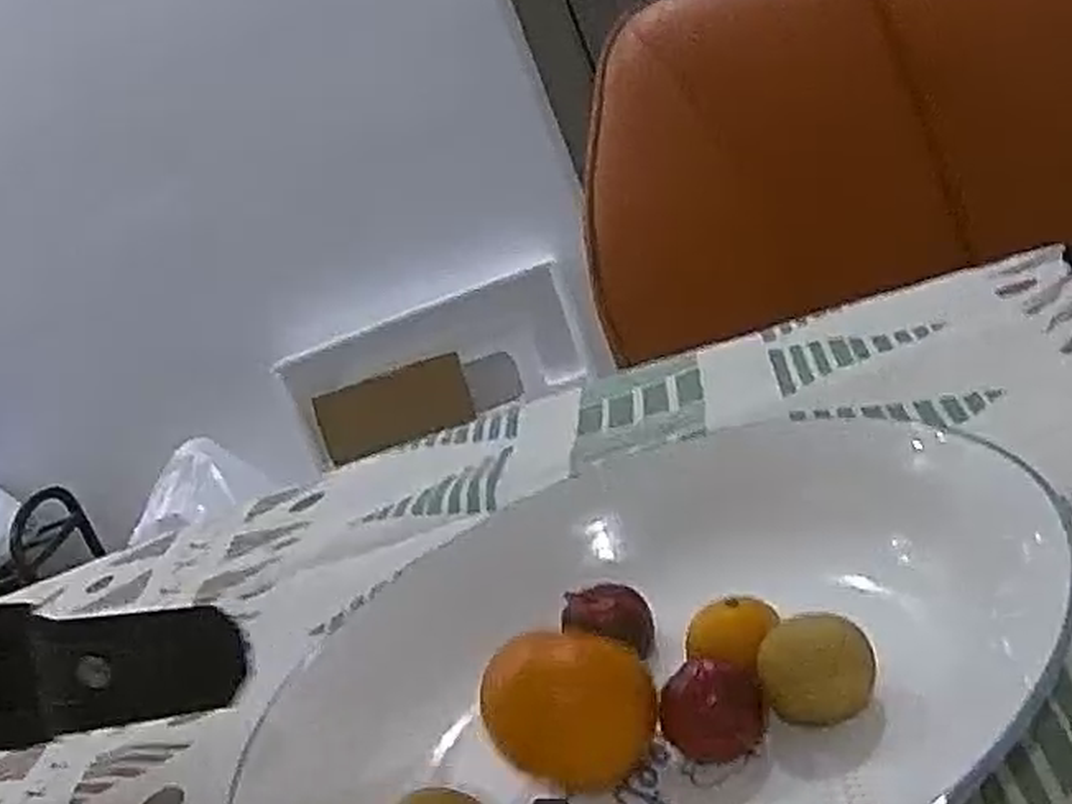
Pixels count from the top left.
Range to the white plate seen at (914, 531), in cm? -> 31.6 centimetres
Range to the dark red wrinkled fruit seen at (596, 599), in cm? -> 34.0 centimetres
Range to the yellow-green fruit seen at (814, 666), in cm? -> 27.9 centimetres
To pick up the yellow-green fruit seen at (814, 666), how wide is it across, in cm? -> 2.7 centimetres
